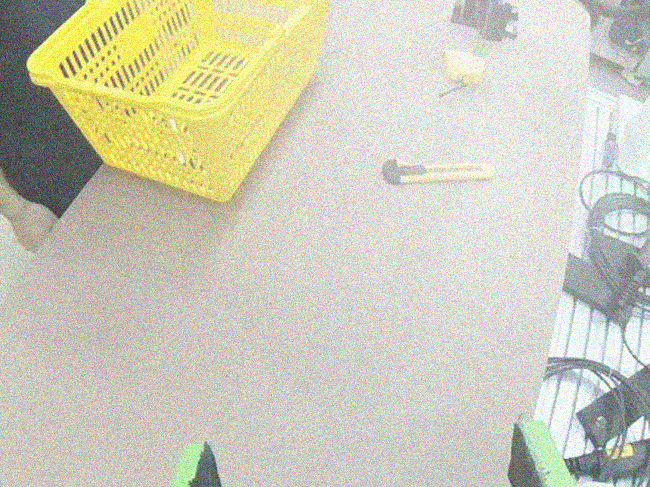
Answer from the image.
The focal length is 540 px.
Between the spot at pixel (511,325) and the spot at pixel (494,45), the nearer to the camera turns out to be the spot at pixel (511,325).
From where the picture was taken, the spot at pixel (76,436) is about 47.7 centimetres away.
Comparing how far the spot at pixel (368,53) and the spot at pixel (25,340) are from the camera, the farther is the spot at pixel (368,53).
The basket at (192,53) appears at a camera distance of 77.2 centimetres.
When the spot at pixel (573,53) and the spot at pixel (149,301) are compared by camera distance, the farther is the spot at pixel (573,53).
